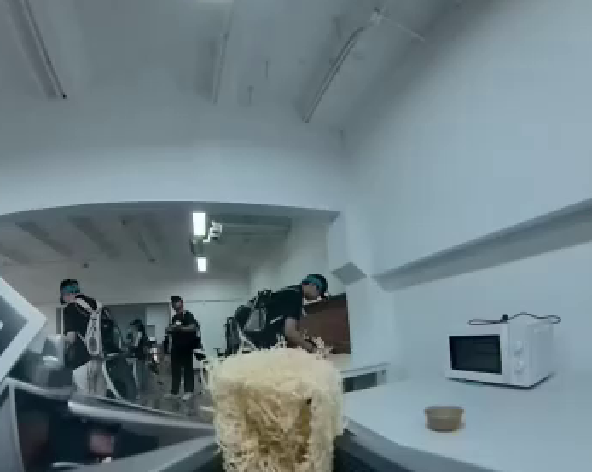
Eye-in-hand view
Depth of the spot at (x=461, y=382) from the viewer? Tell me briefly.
Depth: 0.93 metres.
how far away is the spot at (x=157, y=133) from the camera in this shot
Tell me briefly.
Maybe 2.13 metres.
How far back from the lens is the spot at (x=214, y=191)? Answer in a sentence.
I'd say 2.10 metres.
